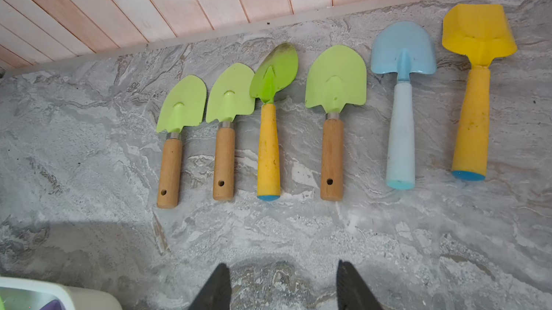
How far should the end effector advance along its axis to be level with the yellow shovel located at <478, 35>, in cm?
about 20.9 centimeters

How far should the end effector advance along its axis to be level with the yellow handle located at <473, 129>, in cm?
about 14.2 centimeters

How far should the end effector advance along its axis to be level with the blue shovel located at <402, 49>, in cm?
about 23.3 centimeters

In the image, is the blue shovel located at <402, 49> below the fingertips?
no

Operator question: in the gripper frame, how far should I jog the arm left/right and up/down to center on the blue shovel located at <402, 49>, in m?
right 0.130 meters and up 0.045 meters

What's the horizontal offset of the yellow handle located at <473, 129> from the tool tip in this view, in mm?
right 169 millimeters

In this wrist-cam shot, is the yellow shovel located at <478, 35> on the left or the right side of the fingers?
right

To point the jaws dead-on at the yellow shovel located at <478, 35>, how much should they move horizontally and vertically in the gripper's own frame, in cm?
right 19.6 centimeters and up 6.1 centimeters

